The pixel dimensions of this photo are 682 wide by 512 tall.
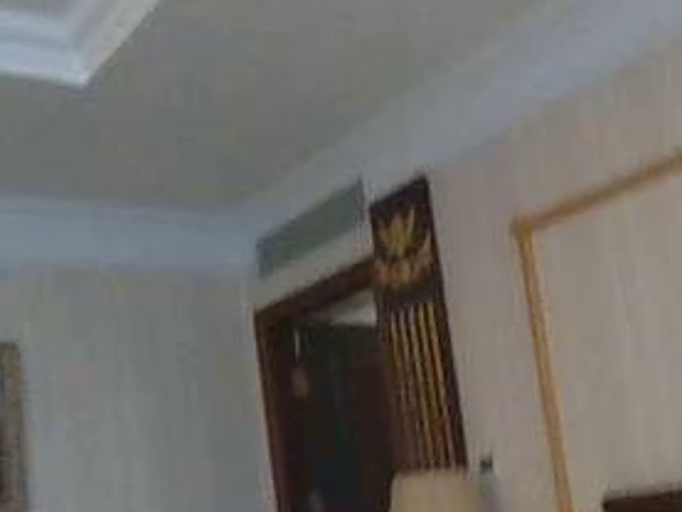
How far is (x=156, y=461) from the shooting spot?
11.943 ft

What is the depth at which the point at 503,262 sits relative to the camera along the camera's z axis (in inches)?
112.25

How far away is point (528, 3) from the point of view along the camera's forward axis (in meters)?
2.68

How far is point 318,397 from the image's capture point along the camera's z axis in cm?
393.0

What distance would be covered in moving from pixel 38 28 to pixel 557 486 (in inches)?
73.21

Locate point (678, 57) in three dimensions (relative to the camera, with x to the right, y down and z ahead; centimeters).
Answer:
(82.5, -48.1, 239.8)

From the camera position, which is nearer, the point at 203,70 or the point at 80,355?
the point at 203,70

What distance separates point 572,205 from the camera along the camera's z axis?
263.9 centimetres

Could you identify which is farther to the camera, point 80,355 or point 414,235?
point 80,355

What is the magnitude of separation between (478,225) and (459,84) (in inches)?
16.88

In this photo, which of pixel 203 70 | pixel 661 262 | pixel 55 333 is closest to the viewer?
pixel 661 262

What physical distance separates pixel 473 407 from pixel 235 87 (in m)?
1.19

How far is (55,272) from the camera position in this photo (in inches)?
143.63

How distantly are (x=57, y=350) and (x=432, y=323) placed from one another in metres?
1.40

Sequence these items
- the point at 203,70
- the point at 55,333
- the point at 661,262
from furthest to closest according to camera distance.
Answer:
1. the point at 55,333
2. the point at 203,70
3. the point at 661,262

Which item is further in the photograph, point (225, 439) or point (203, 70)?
point (225, 439)

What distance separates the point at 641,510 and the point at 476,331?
81.3cm

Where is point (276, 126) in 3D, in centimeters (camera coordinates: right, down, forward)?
(-20.4, -41.2, 329.2)

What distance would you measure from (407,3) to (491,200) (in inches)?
24.82

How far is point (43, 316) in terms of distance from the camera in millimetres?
3575

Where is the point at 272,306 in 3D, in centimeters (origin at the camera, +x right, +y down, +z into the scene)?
(-27.0, 20.9, 390.8)

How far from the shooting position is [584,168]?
2.63 meters

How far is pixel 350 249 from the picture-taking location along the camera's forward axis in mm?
3502
